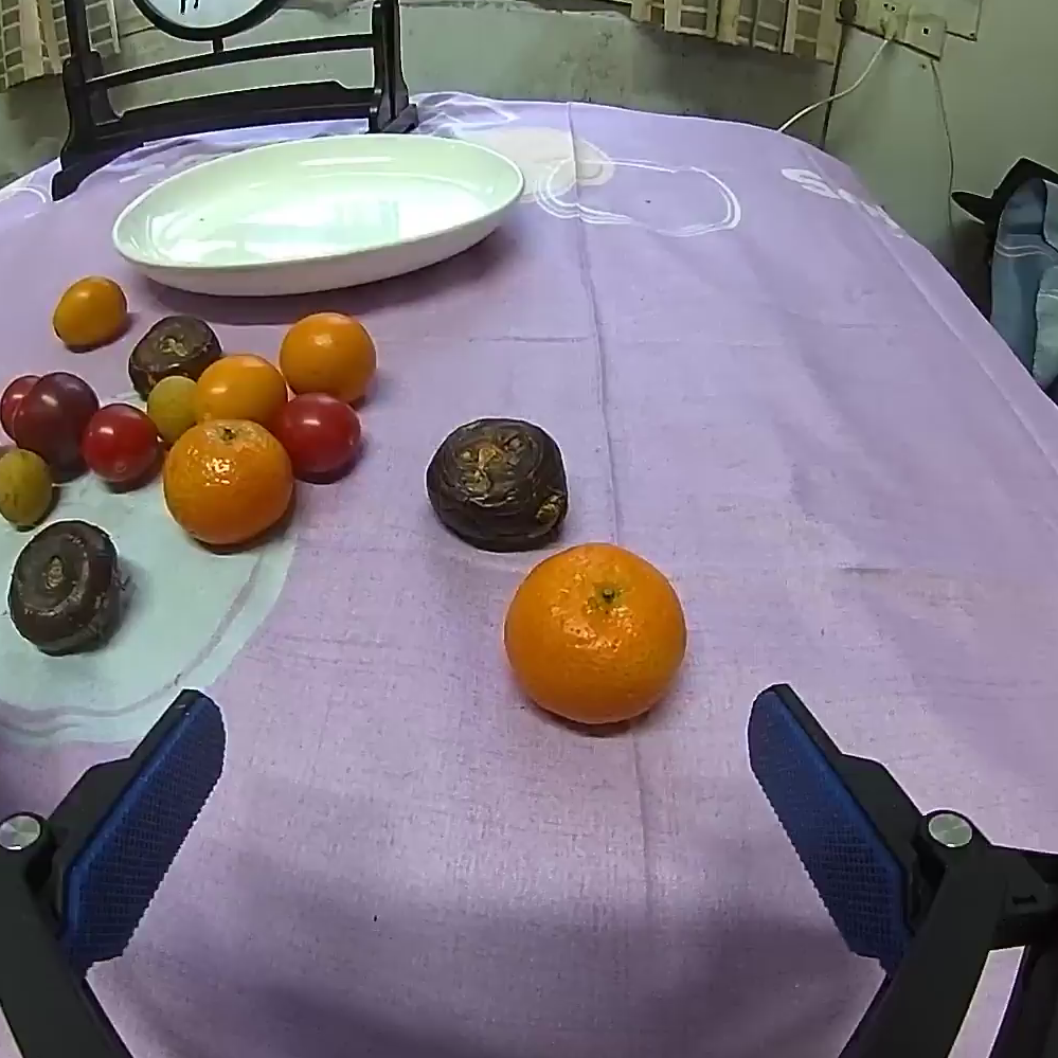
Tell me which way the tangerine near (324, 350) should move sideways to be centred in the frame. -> Right.
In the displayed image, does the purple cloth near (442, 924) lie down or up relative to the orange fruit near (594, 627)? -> Down.
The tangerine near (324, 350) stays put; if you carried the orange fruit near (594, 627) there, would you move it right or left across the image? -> Left.
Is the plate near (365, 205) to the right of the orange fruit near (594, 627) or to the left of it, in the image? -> Left.
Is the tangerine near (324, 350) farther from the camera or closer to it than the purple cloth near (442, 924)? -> Farther.
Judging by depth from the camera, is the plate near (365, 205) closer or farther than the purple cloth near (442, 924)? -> Farther.
